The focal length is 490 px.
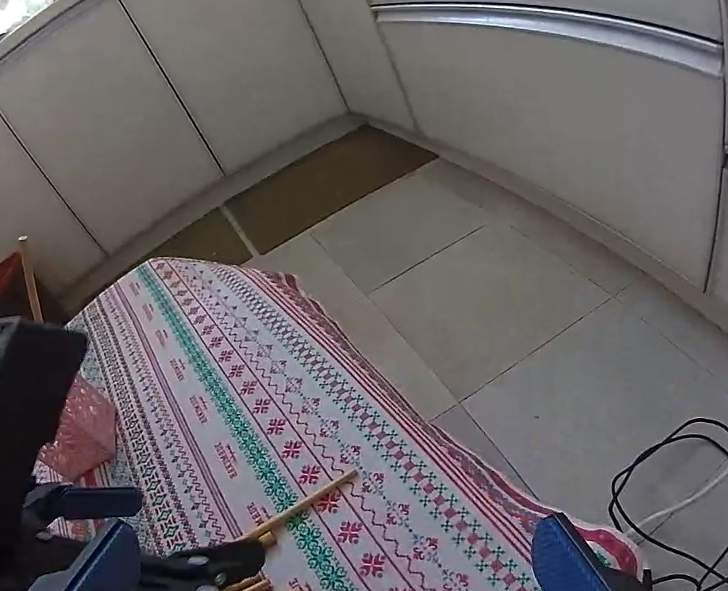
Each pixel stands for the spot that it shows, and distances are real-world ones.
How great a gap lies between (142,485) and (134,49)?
110.5cm

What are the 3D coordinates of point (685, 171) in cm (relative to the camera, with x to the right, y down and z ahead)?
(36.8, -16.1, 46.6)

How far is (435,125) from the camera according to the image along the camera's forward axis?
100.1 centimetres

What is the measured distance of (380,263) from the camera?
0.92 meters

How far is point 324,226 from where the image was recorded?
1.09 m

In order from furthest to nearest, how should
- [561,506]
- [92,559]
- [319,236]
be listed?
1. [319,236]
2. [561,506]
3. [92,559]

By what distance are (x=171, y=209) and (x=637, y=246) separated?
1156 millimetres

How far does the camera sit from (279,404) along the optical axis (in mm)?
385

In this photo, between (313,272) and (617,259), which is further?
(313,272)

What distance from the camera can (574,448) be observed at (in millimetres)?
535

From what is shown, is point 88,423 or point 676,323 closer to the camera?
point 88,423

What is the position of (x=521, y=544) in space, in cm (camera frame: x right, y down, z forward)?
(9.3, 13.9, 24.5)

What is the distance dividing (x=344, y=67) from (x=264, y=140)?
30.5 centimetres

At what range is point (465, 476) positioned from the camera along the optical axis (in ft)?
0.96

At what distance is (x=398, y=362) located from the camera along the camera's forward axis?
732 mm

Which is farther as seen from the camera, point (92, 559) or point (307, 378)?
point (307, 378)

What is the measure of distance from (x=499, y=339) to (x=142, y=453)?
50.9 cm

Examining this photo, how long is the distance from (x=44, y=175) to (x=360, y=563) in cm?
125.6

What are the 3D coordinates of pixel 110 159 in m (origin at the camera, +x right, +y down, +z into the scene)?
(-0.652, -0.386, 1.141)

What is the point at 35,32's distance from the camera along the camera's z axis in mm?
877

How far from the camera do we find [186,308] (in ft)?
1.80

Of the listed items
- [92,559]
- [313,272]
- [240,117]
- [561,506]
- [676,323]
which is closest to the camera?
[92,559]

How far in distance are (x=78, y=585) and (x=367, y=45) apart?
1.13m
